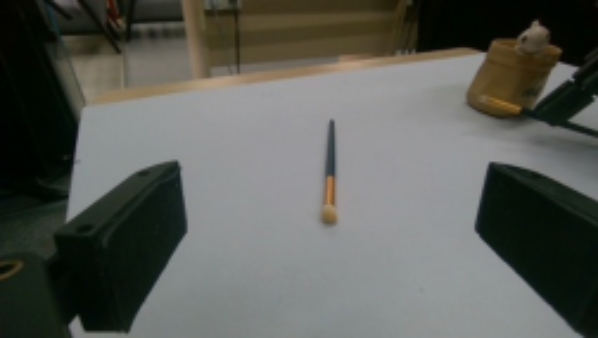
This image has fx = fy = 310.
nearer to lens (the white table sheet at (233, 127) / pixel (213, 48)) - The white table sheet at (233, 127).
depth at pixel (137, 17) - 314.9 centimeters.
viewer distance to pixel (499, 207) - 8.6 centimeters.
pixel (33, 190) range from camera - 113.0 centimeters.
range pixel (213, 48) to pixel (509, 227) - 161.9 centimeters.
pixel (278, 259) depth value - 19.2 centimeters.
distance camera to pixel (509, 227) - 8.3 centimeters.
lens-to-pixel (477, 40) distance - 127.6 centimeters.
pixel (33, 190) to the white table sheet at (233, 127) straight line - 122.6 centimeters.
